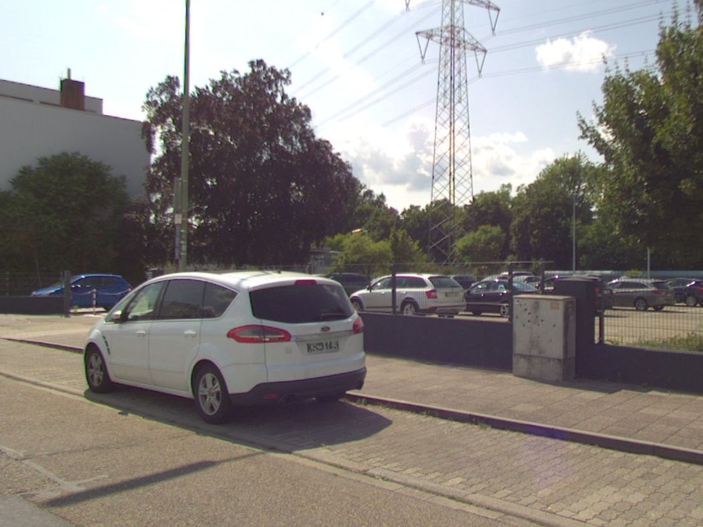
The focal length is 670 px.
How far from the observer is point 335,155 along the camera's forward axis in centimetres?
4270

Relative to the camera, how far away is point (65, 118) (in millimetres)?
46218

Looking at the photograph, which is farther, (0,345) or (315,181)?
(315,181)

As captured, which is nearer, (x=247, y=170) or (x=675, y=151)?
(x=675, y=151)

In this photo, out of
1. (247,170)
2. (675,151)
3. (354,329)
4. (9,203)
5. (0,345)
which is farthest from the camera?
(9,203)

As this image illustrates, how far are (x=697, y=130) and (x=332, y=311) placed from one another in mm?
5900

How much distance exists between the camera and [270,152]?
41413 millimetres

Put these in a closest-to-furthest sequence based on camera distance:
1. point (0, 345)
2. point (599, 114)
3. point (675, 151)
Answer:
point (675, 151), point (599, 114), point (0, 345)

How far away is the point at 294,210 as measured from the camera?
134ft

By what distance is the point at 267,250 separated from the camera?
42.9 meters

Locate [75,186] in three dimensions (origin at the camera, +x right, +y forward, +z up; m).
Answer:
(-17.20, 43.83, 4.69)

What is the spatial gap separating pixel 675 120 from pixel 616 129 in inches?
37.0

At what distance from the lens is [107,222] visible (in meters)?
48.0

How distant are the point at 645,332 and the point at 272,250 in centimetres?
3577

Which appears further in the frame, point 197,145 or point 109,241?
point 109,241

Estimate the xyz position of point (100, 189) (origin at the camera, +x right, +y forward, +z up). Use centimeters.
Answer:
(-1605, 4489, 462)

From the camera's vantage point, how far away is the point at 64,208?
142 ft

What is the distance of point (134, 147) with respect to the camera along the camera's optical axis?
49.4m

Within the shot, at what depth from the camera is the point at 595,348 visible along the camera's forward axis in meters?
8.43

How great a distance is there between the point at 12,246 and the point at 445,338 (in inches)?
1455

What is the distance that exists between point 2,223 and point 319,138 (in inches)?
758

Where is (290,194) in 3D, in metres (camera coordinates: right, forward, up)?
(-4.16, 47.39, 4.70)

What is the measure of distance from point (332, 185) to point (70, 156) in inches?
715
